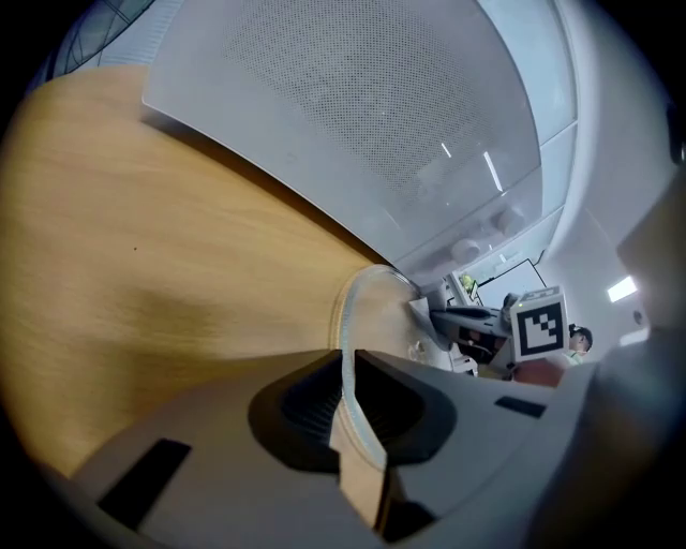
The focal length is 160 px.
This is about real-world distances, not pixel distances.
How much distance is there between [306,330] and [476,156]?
0.218m

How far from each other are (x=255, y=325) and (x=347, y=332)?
7.8 centimetres

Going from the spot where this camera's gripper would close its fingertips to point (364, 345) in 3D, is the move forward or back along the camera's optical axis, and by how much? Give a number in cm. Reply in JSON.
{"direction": "forward", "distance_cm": 3.9}

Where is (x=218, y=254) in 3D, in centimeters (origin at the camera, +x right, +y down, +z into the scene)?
(-8.2, -1.2, 9.0)

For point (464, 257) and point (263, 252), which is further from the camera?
point (464, 257)

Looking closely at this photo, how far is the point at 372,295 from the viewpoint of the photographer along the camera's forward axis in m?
0.185

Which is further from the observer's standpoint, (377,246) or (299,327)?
(377,246)

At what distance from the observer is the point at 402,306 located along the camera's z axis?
22.2cm

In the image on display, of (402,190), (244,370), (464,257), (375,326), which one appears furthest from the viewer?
(464,257)

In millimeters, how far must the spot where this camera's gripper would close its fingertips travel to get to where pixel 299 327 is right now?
42

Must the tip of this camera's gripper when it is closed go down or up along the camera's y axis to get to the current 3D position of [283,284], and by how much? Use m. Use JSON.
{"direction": "up", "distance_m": 0.045}

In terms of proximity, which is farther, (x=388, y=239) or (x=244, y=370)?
(x=388, y=239)

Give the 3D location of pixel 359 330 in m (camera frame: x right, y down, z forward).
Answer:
(0.015, 0.056, 0.151)

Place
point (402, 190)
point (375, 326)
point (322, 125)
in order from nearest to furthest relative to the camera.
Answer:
point (322, 125) → point (402, 190) → point (375, 326)

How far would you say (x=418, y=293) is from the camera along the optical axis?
0.272 meters

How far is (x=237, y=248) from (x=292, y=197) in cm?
9.6

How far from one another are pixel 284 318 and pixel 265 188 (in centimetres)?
13.1

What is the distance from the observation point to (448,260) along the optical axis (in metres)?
0.217

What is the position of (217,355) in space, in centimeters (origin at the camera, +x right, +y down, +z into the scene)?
(-6.7, 4.4, 6.8)

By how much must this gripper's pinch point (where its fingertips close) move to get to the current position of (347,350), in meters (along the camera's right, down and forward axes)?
(-0.004, 0.015, 0.026)

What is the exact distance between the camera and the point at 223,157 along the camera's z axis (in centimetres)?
12.1

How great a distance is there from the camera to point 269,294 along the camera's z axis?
10.6 centimetres

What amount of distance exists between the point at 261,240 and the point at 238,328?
0.226 ft

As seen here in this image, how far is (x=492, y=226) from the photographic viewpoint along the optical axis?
167 mm

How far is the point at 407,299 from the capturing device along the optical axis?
24.1cm

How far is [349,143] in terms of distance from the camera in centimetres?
11.2

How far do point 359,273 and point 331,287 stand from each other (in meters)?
0.049
